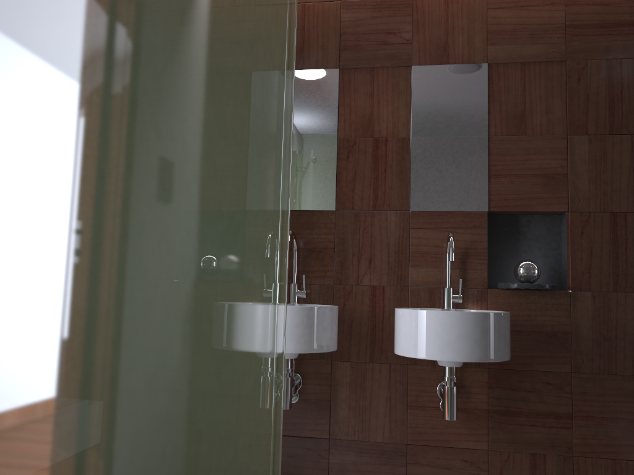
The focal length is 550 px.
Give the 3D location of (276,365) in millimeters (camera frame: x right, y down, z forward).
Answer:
(-58, 184, 789)

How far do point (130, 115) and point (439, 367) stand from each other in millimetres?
2059

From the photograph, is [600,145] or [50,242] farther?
[600,145]

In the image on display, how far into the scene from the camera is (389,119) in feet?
7.78

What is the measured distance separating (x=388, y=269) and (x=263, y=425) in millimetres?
1630

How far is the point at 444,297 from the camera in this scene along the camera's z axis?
86.5 inches

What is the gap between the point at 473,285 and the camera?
2242 mm

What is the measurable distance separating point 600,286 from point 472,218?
1.83ft

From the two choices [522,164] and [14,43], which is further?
[522,164]

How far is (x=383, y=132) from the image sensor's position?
2.37 metres

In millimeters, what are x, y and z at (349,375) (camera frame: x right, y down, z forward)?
(135, 572, 2280)

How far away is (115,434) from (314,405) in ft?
6.64

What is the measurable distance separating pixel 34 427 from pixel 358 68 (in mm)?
2327

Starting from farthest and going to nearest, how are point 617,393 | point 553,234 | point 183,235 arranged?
point 553,234 > point 617,393 > point 183,235

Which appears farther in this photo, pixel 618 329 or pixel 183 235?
pixel 618 329

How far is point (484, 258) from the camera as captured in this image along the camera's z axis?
2.25m

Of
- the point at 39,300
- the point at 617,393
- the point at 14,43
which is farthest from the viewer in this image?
the point at 617,393

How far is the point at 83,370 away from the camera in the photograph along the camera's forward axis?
0.31 meters

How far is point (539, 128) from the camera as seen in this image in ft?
7.45

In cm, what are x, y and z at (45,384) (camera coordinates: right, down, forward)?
(-14, 8, 28)

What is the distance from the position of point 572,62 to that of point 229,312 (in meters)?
2.21

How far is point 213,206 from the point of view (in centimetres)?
52

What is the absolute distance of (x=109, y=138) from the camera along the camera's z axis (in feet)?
1.10
